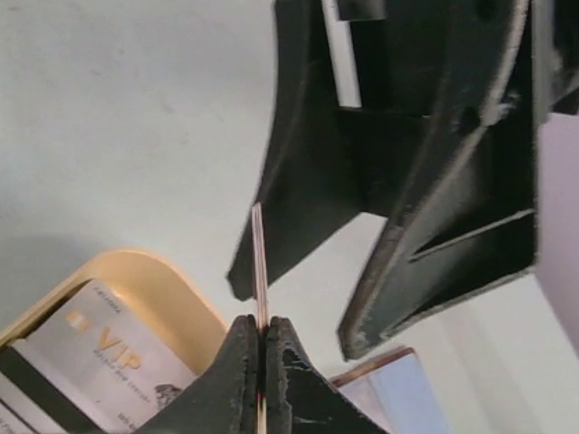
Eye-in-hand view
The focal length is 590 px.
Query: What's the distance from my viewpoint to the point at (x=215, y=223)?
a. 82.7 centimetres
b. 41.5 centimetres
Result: b
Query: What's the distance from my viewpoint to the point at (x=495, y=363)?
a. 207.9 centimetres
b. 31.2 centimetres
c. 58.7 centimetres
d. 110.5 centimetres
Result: c
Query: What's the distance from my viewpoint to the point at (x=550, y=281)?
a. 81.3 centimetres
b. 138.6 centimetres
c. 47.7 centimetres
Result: a
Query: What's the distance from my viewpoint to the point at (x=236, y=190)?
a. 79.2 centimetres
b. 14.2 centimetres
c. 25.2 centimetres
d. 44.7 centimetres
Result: d
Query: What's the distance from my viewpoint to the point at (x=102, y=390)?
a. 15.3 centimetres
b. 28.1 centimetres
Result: b
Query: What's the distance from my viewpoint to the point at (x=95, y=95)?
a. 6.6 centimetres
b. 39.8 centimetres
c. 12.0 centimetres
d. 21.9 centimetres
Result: b
